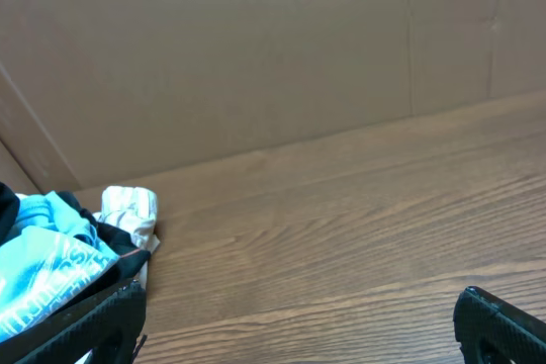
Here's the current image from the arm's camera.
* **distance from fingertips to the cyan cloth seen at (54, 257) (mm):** 249
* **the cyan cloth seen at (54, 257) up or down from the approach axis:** down
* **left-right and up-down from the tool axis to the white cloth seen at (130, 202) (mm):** 211 to the left, 125 down
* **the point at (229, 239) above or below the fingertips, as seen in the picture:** above
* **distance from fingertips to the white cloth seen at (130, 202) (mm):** 370
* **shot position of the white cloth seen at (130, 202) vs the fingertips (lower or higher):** higher
